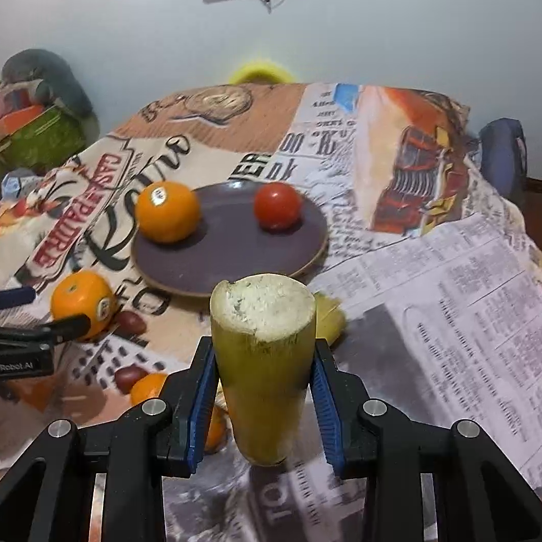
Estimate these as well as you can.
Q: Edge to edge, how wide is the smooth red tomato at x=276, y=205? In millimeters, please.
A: The smooth red tomato at x=276, y=205: about 46 millimeters.
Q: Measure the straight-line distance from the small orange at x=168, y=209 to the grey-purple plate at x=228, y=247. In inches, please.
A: Around 2.7 inches.
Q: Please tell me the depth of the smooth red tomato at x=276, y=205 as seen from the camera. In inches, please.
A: Approximately 11.7 inches.
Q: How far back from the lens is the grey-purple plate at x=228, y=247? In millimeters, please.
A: Its depth is about 309 millimeters.
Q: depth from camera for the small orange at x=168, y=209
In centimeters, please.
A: Around 28.1 centimeters.
